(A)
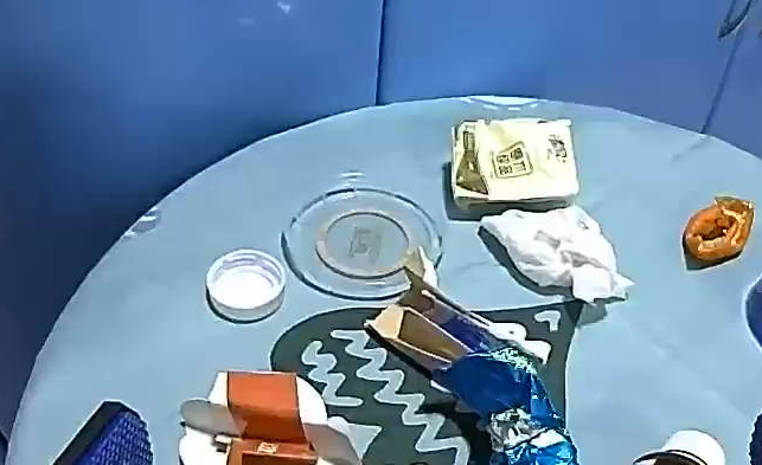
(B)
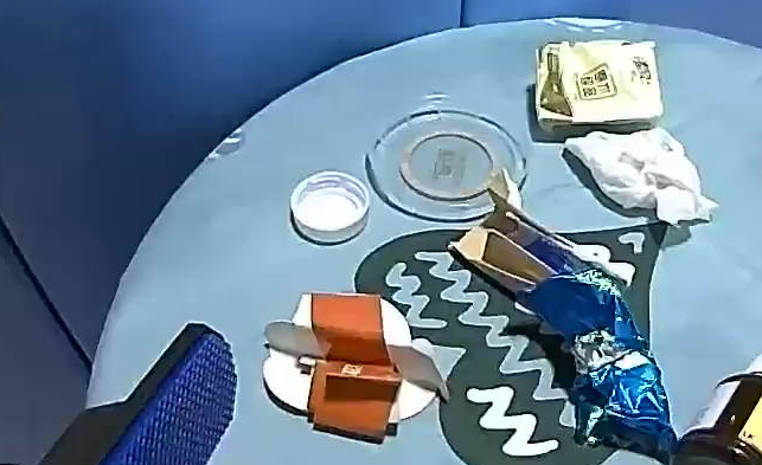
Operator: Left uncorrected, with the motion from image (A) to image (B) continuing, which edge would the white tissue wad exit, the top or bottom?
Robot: top
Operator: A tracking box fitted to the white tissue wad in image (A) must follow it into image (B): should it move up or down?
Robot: up
